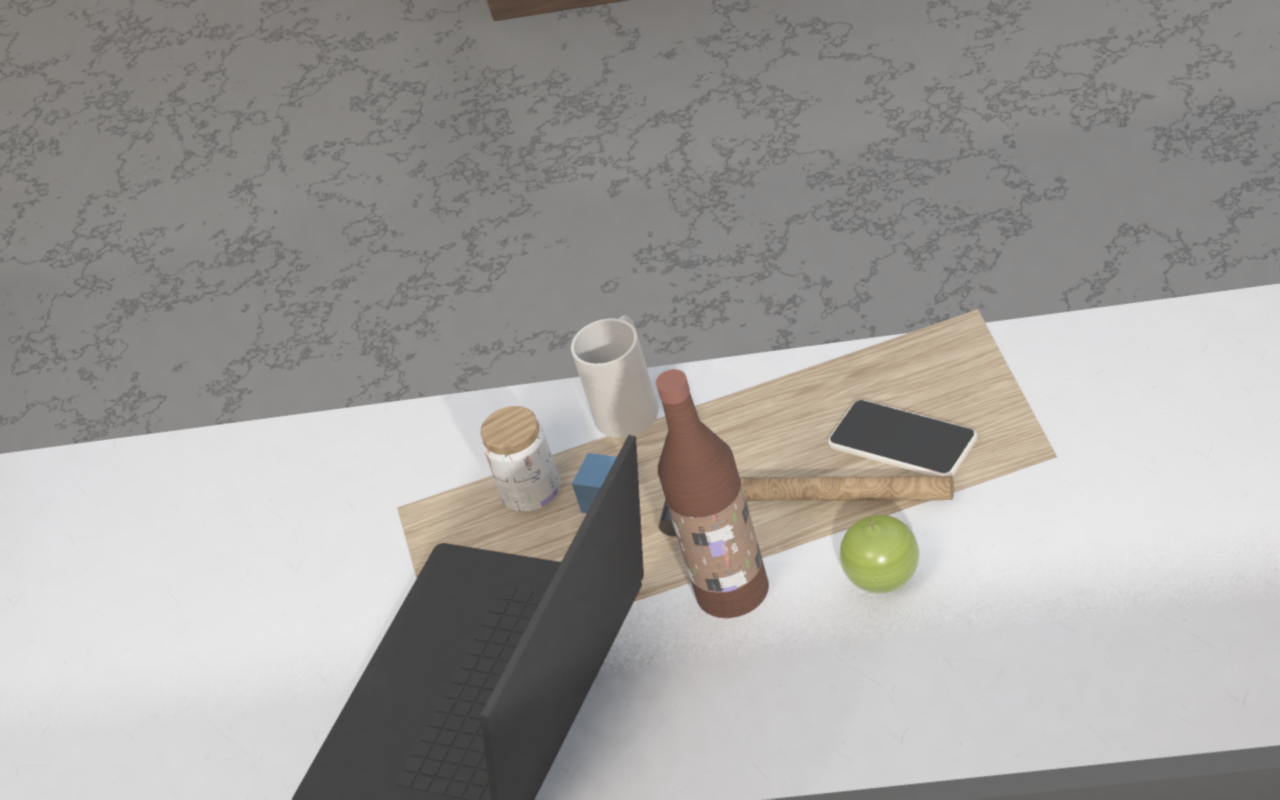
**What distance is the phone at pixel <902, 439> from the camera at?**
3.03 metres

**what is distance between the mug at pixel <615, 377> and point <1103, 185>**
1.36 metres

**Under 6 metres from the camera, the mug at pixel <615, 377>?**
yes

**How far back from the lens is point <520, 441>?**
3.01 metres

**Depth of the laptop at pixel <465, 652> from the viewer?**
2.94 metres

